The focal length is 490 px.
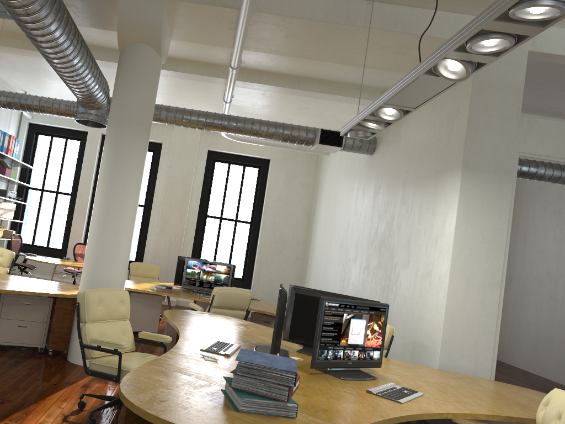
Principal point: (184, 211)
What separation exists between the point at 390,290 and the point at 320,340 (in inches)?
140

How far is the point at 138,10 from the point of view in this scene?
5.46 m

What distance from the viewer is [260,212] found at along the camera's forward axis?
12306 mm

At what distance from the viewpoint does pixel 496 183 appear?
5164 millimetres

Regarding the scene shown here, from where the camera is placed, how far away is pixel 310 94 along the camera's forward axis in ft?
26.6

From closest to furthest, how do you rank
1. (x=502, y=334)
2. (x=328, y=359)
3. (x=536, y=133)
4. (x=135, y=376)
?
(x=135, y=376), (x=328, y=359), (x=536, y=133), (x=502, y=334)

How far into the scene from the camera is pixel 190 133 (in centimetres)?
1206

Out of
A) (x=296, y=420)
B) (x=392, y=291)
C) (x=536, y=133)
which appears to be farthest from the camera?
(x=392, y=291)

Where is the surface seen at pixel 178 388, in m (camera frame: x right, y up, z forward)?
(-0.03, -0.94, 2.60)

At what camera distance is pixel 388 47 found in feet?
18.7

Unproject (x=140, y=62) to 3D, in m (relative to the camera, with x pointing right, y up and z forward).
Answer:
(-0.51, 1.72, 5.65)

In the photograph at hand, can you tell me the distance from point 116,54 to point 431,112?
15.9ft

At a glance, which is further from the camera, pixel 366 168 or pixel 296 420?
pixel 366 168

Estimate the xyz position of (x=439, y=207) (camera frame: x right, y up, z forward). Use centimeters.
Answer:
(289, 5, 554)

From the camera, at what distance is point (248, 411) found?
240 cm

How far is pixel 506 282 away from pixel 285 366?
11.5 metres

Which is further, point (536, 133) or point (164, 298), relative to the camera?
point (164, 298)

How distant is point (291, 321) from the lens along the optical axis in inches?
173

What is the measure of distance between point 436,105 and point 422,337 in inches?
110

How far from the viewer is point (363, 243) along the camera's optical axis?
7905mm

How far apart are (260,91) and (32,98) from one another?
13.6 feet

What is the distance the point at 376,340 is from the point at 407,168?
3569 mm

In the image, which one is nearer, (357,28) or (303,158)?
(357,28)
